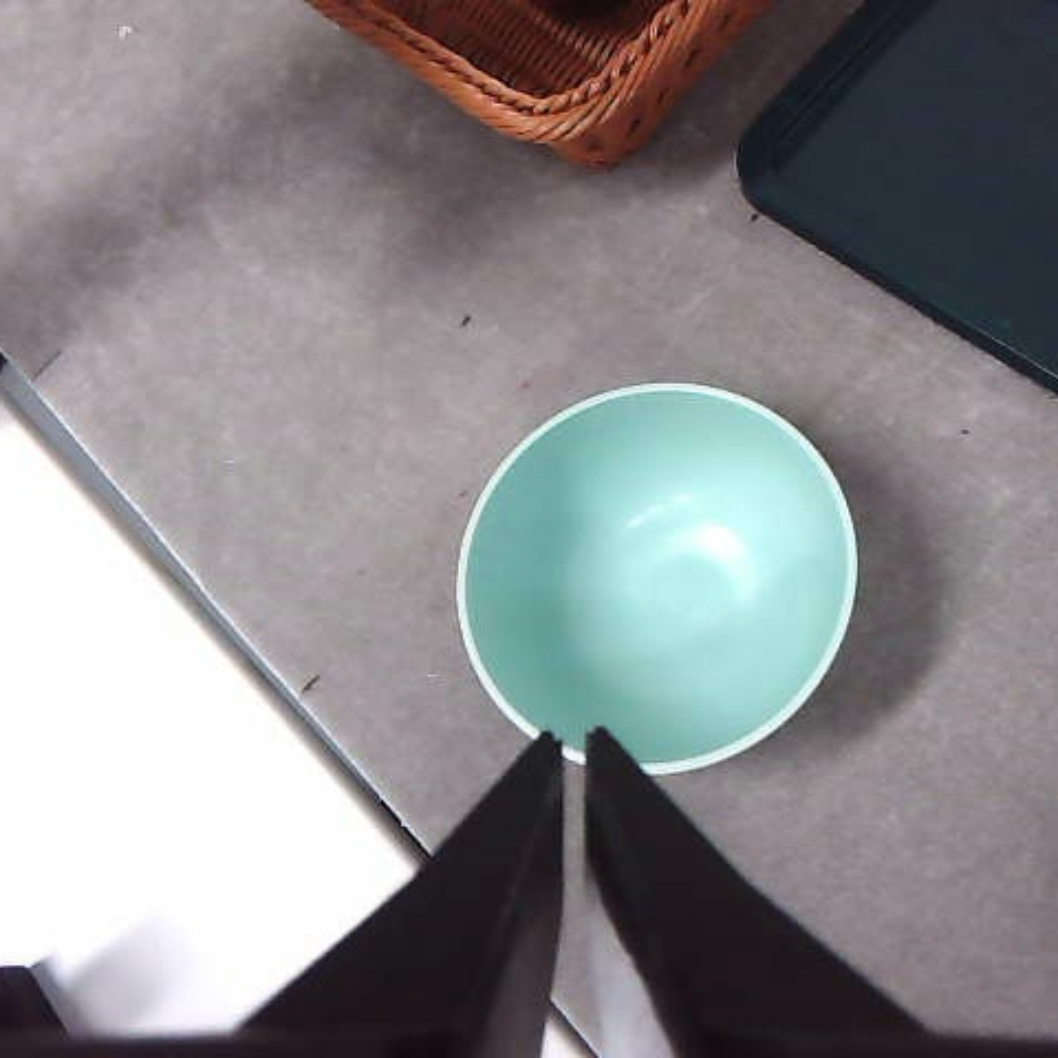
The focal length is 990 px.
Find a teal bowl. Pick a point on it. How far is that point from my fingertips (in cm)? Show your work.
Where the fingertips would meet: pixel (576, 764), depth: about 12.3 cm
Teal bowl: pixel (655, 563), depth: about 34.2 cm
Ahead = object depth - fingertip depth = 34.2 - 12.3 = 21.9 cm
Right of the fingertips: about 2.9 cm
Down from the fingertips: about -1.7 cm
Distance = sqrt(ahead^2 + right^2 + down^2) = sqrt(21.9^2 + 2.9^2 + (-1.7)^2) = 22.2 cm
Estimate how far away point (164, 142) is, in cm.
49.6
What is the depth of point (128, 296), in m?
0.467
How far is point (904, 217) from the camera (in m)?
0.364
